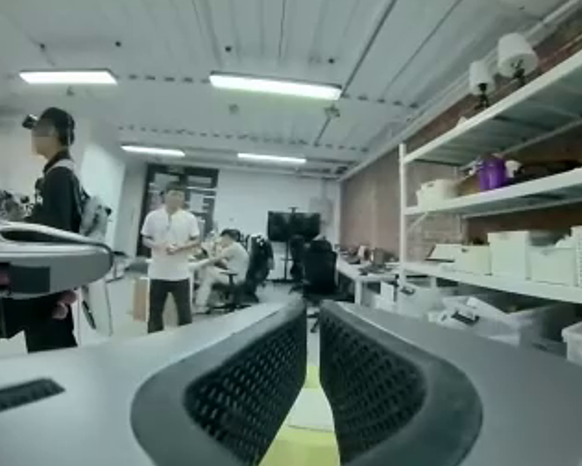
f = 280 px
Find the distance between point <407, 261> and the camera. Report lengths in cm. 210.8 cm
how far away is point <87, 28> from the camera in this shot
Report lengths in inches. 76.3 in
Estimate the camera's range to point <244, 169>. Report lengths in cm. 619.0 cm
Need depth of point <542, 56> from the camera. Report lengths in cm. 122.4 cm
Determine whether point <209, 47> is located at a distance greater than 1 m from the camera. yes
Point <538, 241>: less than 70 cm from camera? no
